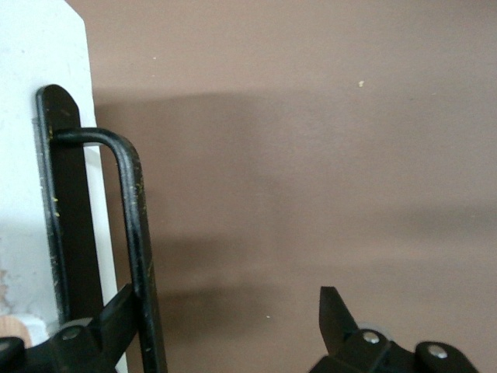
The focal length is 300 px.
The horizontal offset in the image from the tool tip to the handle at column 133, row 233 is 42 mm to the left.
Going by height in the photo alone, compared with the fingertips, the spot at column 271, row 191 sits higher.
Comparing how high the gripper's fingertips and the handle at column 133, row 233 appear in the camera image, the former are lower.
